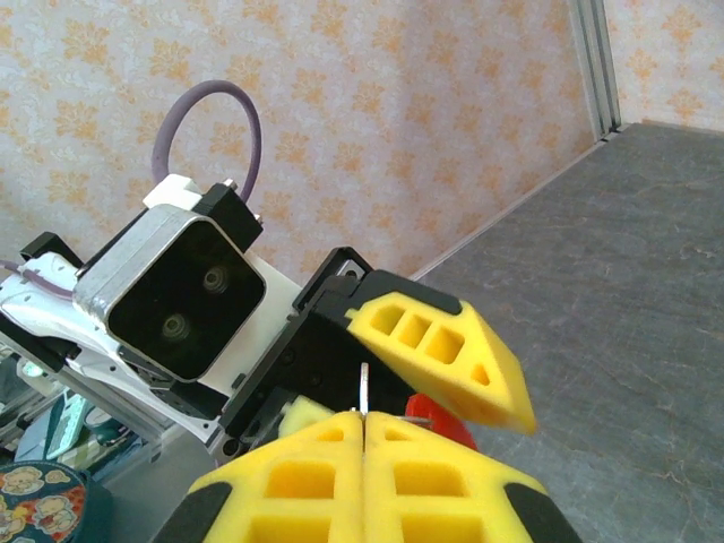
Seen from the camera, pixel 24,67 lies at a depth of 20.7 inches.
Measured point to point, the patterned tin at 40,499 and pixel 24,67 are 22.9 inches apart.
The straight-line distance between pixel 346,289 and pixel 476,368 is 2.4 inches.
The straight-line distance between pixel 666,468 and pixel 129,239 is 18.6 inches.
Weighing pixel 346,289 against the patterned tin at 40,499 for camera distance, the nearer is pixel 346,289.
Seen from the camera, pixel 476,368 lies at a depth of 4.9 inches.
